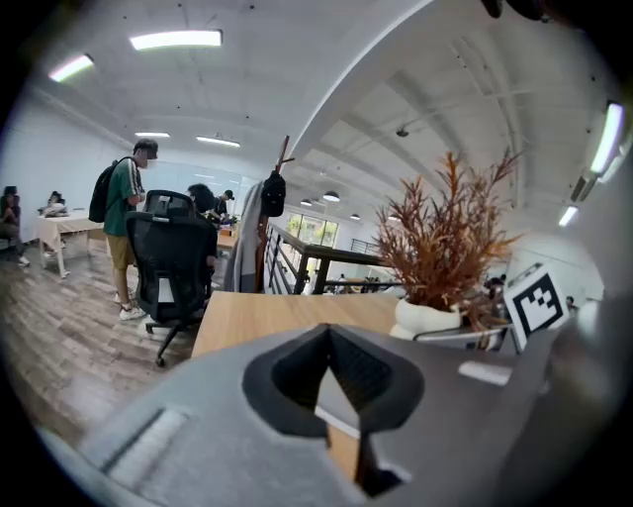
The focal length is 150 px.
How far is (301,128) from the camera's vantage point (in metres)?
3.112

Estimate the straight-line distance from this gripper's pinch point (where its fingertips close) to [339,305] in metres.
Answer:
0.721

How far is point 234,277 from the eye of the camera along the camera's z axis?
34.13 inches

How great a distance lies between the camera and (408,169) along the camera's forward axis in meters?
3.921

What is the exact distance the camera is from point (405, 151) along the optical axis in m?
3.180

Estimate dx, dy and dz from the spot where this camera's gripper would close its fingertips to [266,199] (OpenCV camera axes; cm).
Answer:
(-35.2, -37.1, 74.4)

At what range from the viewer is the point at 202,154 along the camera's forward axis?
3.360m

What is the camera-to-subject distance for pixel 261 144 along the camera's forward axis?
380.4 centimetres

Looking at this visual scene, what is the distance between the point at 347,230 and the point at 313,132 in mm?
5133

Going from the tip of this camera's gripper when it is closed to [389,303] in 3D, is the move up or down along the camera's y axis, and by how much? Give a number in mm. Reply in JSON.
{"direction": "down", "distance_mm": 301}

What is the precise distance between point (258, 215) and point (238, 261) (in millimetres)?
324

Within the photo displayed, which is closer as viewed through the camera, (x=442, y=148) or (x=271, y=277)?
(x=271, y=277)

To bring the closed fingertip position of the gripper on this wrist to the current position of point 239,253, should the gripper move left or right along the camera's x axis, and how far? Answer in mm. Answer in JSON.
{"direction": "left", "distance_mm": 529}

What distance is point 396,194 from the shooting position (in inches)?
221.84

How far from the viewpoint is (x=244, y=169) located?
4038mm

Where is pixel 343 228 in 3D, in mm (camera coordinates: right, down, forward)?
(903, -997, 6349)

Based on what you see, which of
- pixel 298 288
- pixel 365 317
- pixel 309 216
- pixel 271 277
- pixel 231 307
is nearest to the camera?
pixel 231 307

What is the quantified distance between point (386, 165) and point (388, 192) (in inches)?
70.26

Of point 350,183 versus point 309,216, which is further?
point 309,216

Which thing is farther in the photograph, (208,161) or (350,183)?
(350,183)

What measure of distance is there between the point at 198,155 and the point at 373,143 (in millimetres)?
5101

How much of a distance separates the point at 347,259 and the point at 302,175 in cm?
556.9

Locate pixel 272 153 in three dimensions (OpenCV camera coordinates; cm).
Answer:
(-157.3, -304.8, 405.8)

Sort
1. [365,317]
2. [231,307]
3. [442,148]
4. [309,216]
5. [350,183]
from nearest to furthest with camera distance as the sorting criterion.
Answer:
[231,307] → [365,317] → [442,148] → [350,183] → [309,216]

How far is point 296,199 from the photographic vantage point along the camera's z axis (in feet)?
20.407

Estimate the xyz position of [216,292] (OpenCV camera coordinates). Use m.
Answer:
(-0.484, 0.188, 0.581)

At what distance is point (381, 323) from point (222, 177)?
17.867ft
